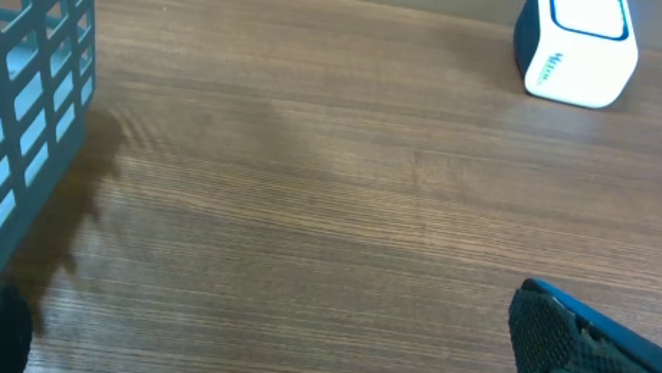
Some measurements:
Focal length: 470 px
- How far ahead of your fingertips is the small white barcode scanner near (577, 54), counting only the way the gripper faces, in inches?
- Roughly 13.7 inches ahead of the tips.
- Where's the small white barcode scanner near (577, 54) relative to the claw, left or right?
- I'm going with right.
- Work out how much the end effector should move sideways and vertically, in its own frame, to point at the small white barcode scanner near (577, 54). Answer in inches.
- You'd move 11.0 inches to the right and 1.7 inches down.
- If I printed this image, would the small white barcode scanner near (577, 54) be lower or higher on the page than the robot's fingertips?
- In the image, the small white barcode scanner near (577, 54) appears higher than the robot's fingertips.
